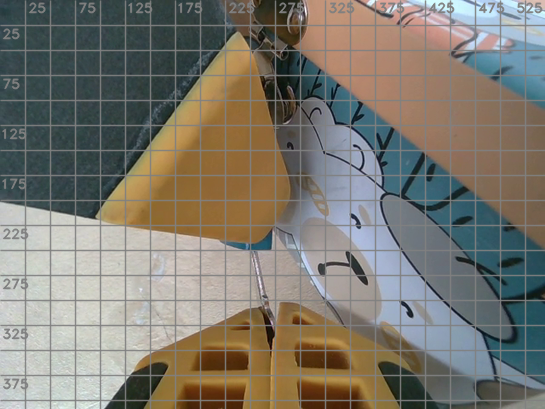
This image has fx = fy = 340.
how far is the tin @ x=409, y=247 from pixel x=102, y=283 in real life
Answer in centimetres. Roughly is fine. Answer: 16 cm
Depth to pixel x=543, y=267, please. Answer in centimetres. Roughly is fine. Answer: 4 cm
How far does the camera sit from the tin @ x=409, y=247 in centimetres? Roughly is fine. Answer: 6 cm
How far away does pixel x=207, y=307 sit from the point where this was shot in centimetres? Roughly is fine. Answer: 16 cm
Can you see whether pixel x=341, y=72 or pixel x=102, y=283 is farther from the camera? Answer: pixel x=102, y=283
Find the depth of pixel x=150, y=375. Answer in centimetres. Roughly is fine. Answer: 6 cm
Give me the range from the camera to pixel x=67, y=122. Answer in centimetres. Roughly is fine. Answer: 4 cm
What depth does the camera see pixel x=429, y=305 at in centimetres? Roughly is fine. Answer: 6 cm
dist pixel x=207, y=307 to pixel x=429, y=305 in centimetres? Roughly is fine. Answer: 12 cm
